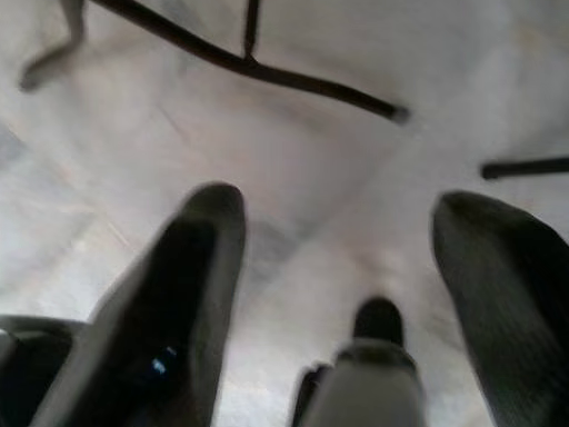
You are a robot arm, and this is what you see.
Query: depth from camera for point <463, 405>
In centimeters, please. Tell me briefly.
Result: Looks like 60.1 cm.
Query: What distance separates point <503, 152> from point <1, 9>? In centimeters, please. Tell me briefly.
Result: roughly 90.8 cm
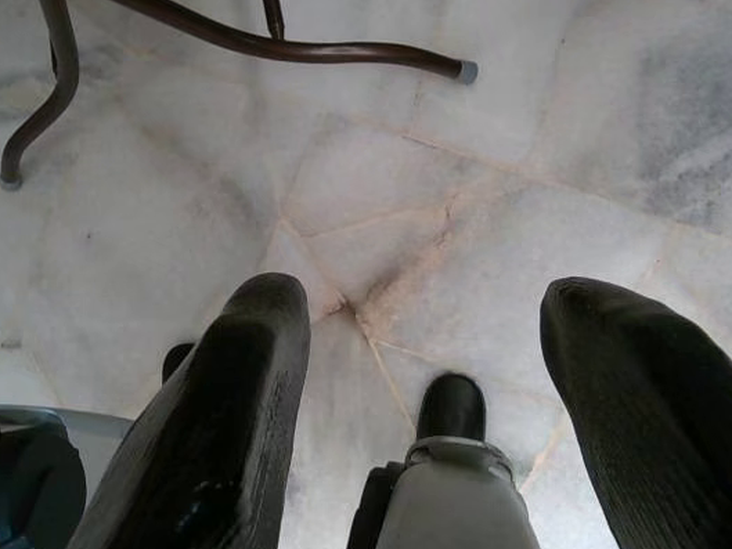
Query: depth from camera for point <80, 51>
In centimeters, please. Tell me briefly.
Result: Looks like 76.9 cm.
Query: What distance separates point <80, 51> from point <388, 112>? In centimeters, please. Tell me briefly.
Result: roughly 45.9 cm
